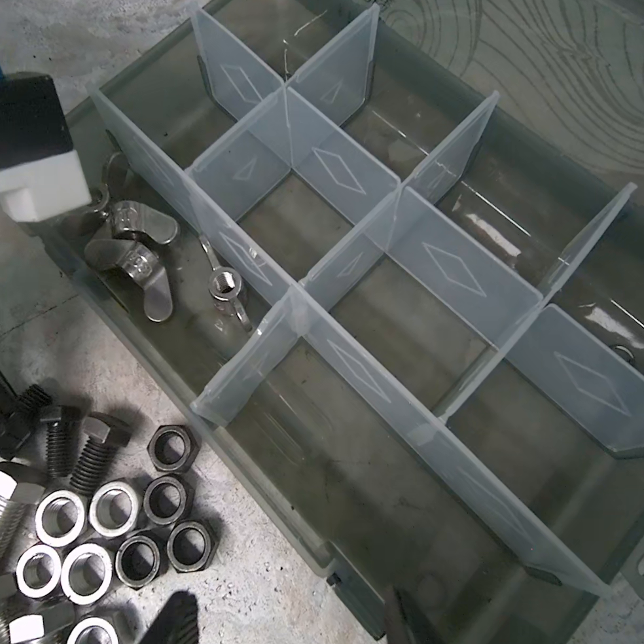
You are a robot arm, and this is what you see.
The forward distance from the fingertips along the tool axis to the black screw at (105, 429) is 10.8 cm.
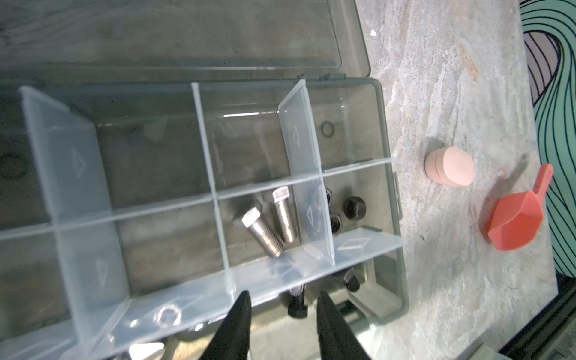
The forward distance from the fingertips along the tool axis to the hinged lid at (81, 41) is 11.2 cm.
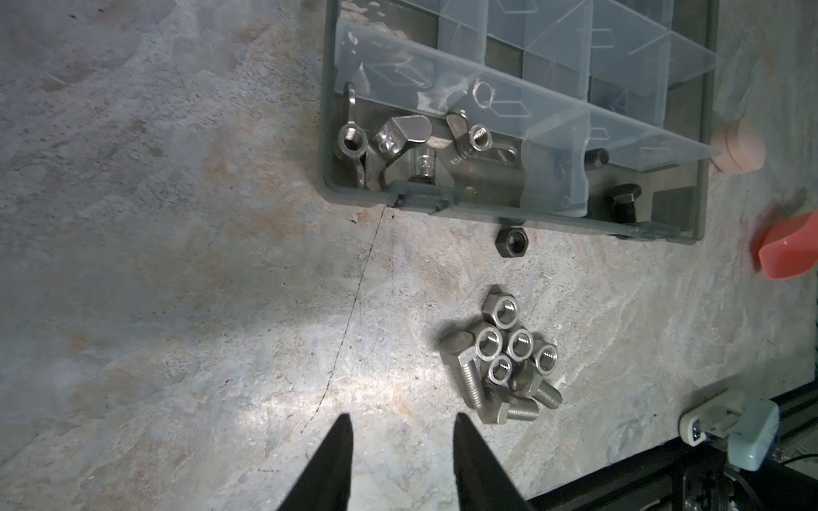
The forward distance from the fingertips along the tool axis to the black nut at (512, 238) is 14.4 cm.
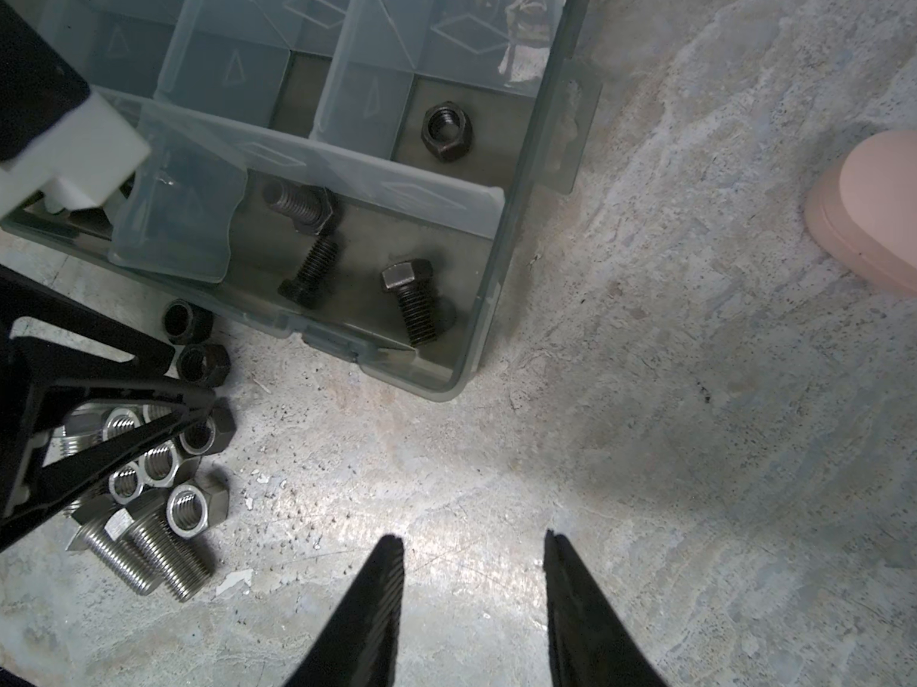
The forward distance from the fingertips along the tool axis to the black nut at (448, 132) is 14.7 cm.
